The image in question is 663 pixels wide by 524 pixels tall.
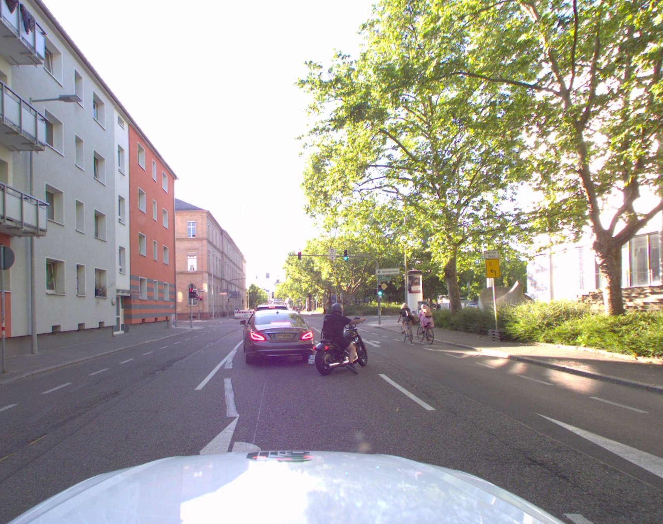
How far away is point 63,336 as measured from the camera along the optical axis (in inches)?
542

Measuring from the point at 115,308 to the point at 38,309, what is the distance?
632cm

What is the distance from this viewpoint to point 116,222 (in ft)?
63.6

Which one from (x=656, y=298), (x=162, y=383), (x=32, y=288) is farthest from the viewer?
(x=656, y=298)

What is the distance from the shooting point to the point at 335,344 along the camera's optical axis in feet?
29.1

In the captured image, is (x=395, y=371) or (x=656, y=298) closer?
(x=395, y=371)

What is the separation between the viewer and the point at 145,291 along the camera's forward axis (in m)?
23.3

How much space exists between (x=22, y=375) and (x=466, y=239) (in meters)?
21.0

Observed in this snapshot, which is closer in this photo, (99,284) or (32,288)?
(32,288)

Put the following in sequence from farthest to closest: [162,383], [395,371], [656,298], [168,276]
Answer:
[168,276] > [656,298] > [395,371] > [162,383]

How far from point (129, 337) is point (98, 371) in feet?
35.2

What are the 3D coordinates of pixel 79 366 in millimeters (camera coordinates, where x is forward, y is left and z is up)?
(9824, 7229, -2907)

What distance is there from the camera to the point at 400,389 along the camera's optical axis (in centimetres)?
705

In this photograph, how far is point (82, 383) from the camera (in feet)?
24.1

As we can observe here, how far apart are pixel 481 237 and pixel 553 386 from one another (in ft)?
55.5

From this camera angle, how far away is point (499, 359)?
453 inches

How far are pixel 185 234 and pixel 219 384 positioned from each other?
143ft

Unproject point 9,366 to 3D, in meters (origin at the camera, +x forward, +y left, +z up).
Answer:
(8.96, 8.69, -2.73)

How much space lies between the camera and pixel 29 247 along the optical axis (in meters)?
11.9

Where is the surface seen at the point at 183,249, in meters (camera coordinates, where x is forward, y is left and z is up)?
(46.81, 18.91, 1.62)

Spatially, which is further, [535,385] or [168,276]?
[168,276]

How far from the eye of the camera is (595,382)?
27.5ft

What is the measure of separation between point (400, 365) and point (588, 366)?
412cm
